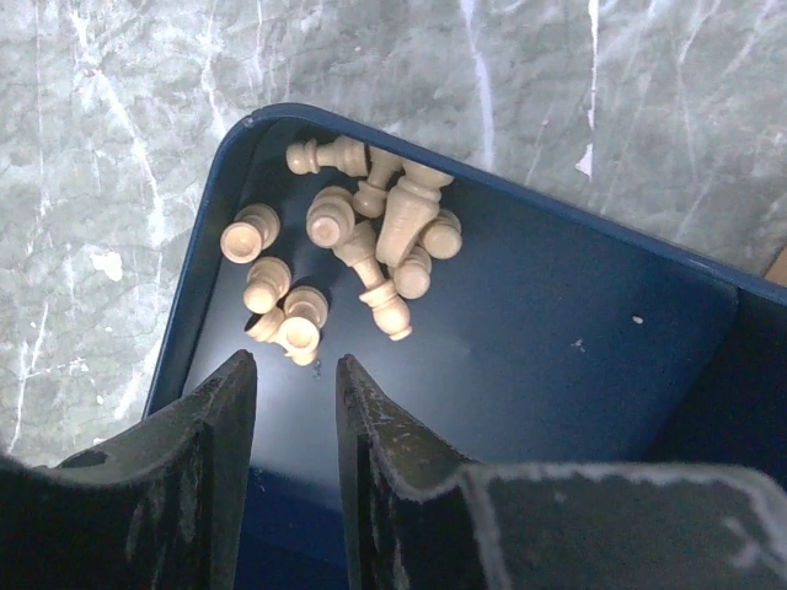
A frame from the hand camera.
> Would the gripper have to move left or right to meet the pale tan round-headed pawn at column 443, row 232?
right
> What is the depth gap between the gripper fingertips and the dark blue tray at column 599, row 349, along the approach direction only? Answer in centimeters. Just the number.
3.1
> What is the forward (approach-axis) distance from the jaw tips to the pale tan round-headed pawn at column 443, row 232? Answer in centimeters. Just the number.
3.9
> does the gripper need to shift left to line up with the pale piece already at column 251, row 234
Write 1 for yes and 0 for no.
1
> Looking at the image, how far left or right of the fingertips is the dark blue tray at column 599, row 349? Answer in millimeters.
right by 112
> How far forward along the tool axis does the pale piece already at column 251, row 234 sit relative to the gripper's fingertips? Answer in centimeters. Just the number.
4.1
